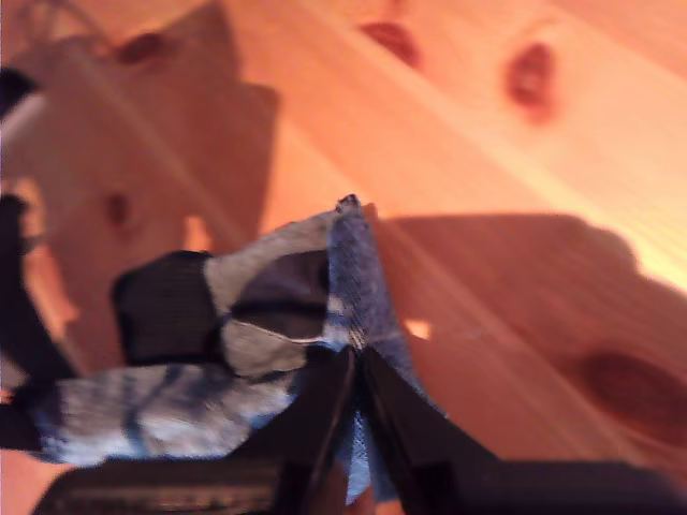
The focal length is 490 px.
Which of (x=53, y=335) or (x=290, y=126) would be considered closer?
(x=53, y=335)

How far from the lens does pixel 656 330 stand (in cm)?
14.2

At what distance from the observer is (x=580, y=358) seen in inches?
5.82

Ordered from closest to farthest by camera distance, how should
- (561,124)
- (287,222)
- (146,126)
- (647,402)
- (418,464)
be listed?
(418,464) < (647,402) < (561,124) < (287,222) < (146,126)

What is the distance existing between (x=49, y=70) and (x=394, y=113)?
210mm

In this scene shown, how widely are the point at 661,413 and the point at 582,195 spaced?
68mm

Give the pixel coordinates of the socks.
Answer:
(248,311)

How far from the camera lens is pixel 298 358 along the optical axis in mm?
150

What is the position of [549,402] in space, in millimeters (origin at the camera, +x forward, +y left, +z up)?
(148, -60, -44)

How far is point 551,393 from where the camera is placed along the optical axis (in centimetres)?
14.9

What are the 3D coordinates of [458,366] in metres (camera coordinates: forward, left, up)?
(0.160, -0.036, -0.036)

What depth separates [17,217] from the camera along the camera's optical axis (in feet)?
0.431

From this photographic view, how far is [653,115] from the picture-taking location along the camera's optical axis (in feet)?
0.510

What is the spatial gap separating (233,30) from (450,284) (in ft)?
0.522

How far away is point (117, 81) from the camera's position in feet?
0.826

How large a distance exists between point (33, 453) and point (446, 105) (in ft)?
0.577

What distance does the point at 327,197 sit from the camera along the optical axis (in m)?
0.192

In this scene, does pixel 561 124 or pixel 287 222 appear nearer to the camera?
pixel 561 124
